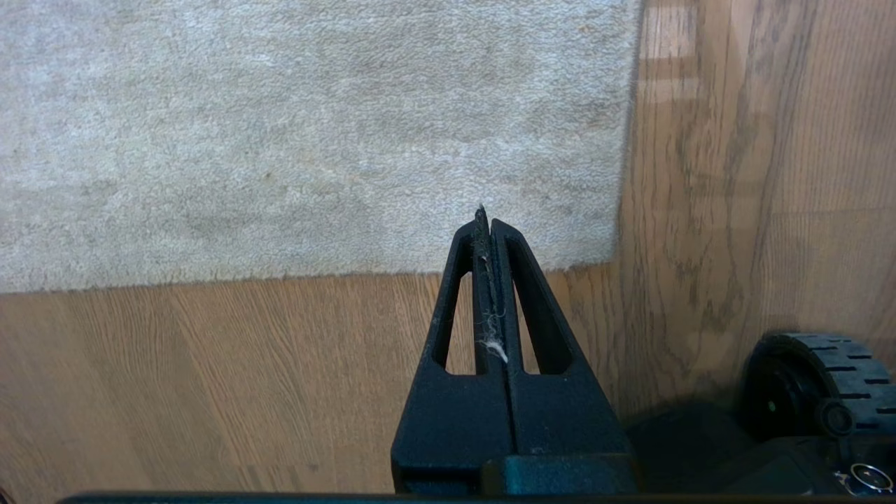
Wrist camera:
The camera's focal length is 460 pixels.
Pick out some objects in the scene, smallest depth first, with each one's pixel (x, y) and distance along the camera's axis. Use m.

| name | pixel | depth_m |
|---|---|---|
| beige rug | [162, 141] | 0.432 |
| black rubber wheel | [789, 379] | 0.442 |

